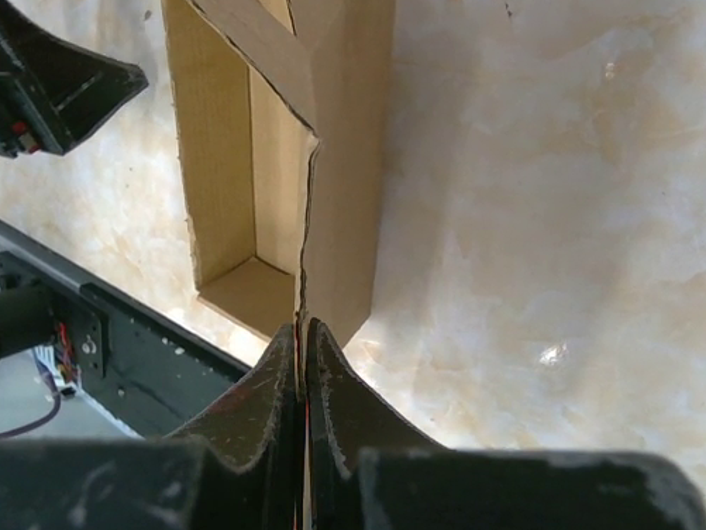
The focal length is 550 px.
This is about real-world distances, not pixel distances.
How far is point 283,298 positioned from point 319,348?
0.204 meters

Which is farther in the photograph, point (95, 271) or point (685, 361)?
point (95, 271)

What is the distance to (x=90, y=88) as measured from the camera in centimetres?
32.5

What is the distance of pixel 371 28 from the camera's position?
0.771 ft

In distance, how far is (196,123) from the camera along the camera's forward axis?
0.922 feet

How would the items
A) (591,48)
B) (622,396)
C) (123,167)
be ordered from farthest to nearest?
1. (123,167)
2. (622,396)
3. (591,48)

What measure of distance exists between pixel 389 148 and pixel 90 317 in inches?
13.57

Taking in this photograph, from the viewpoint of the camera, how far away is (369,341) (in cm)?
32.5

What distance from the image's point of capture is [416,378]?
0.314 meters

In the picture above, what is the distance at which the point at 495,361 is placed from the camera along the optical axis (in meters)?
0.284

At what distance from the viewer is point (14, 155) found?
316 millimetres

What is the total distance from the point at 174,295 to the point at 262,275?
0.124 m

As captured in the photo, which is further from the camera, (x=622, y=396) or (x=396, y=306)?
(x=396, y=306)

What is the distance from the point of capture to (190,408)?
1.448 feet

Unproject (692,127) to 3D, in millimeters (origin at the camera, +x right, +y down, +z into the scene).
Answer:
(127, -52, 212)

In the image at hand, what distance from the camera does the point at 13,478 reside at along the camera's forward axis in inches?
1.22

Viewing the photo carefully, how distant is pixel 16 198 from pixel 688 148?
1.877 feet

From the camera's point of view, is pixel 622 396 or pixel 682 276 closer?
pixel 682 276

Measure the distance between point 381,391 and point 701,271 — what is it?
0.177m

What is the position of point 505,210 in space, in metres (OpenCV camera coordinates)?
(0.070, -0.025, 0.261)

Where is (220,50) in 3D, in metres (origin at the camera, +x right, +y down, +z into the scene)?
(-0.066, -0.108, 0.271)

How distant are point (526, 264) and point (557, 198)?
34 mm

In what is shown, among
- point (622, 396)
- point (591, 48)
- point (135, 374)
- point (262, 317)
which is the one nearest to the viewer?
point (591, 48)
